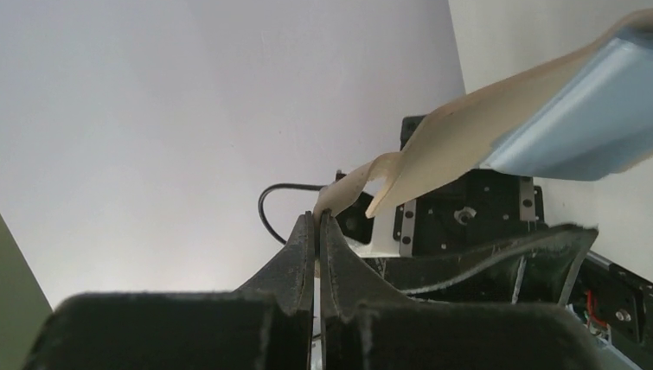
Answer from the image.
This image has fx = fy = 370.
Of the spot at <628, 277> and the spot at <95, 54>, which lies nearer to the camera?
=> the spot at <628, 277>
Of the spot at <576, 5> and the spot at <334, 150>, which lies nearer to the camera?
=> the spot at <576, 5>
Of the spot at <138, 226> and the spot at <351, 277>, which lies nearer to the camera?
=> the spot at <351, 277>
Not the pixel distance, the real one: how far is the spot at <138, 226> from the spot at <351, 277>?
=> 785 mm
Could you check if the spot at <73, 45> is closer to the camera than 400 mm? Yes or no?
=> no
